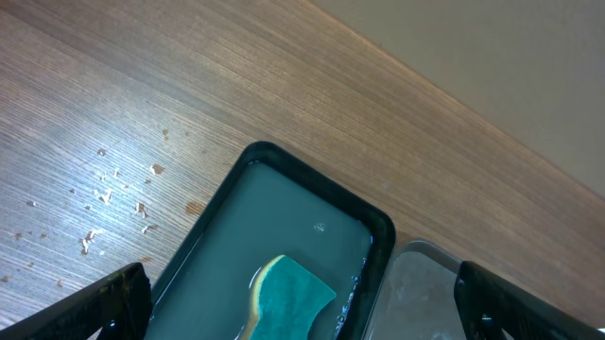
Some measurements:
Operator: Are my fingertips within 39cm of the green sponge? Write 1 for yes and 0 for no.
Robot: 1
